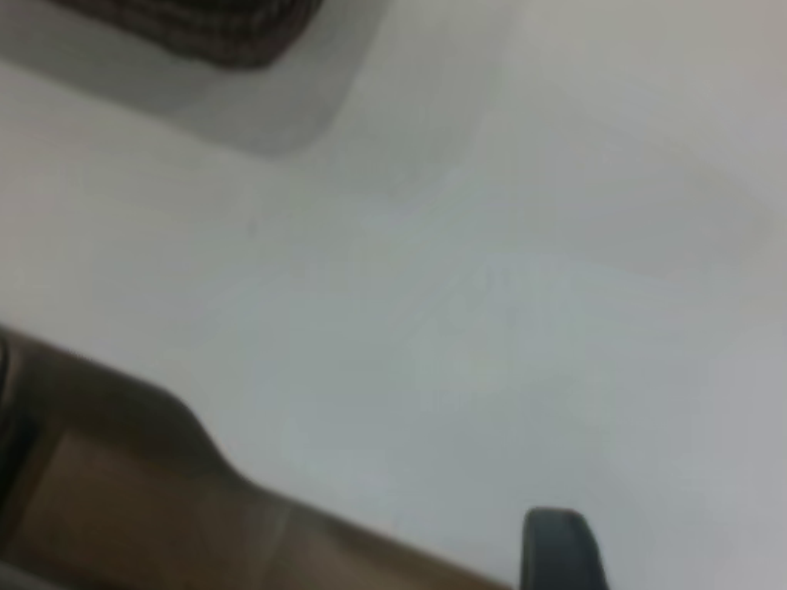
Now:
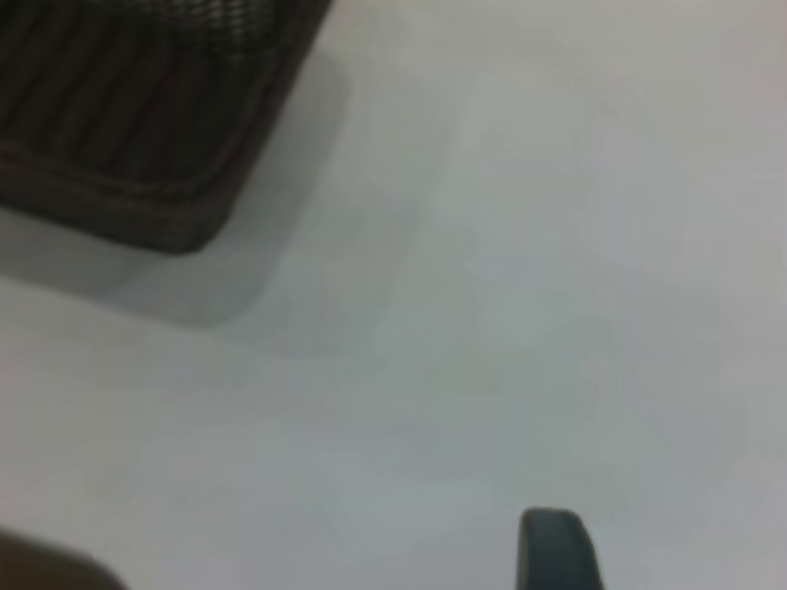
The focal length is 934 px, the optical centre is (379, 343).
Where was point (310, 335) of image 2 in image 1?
[381, 169]
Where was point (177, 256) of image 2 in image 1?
[245, 71]
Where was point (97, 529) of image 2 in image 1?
[167, 359]
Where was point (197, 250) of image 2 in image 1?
[266, 65]
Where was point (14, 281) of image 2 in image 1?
[77, 92]
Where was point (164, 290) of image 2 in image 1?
[230, 110]
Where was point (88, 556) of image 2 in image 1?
[159, 385]
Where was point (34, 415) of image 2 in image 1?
[103, 240]
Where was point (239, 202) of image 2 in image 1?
[312, 9]
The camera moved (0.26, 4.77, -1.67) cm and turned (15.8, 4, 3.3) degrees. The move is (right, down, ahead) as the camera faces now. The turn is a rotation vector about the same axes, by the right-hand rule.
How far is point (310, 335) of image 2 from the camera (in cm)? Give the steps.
In image 1: (381, 169)
Lens distortion: small
Corrected for the turn = (381, 169) rotated by (-15.8, -4, -3.3) degrees = (313, 431)
Shift in y = 431 - 335 = 96 px
Pixels from centre = 431 - 343 = 88 px
Depth = (focal length · move down - pixels from centre · move ahead) / shift = (934 · 4.77 - 88 · (-1.67)) / 96 = (4455.18 - (-146.96)) / 96 = 4602.14 / 96 = 47.9 cm
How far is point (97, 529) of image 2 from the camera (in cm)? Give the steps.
In image 1: (167, 359)
Lens distortion: small
Corrected for the turn = (167, 359) rotated by (-15.8, -4, -3.3) degrees = (94, 643)
Shift in y = 643 - 529 = 114 px
Pixels from centre = 643 - 343 = 300 px
Depth = (focal length · move down - pixels from centre · move ahead) / shift = (934 · 4.77 - 300 · (-1.67)) / 114 = (4455.18 - (-501)) / 114 = 4956.18 / 114 = 43.5 cm
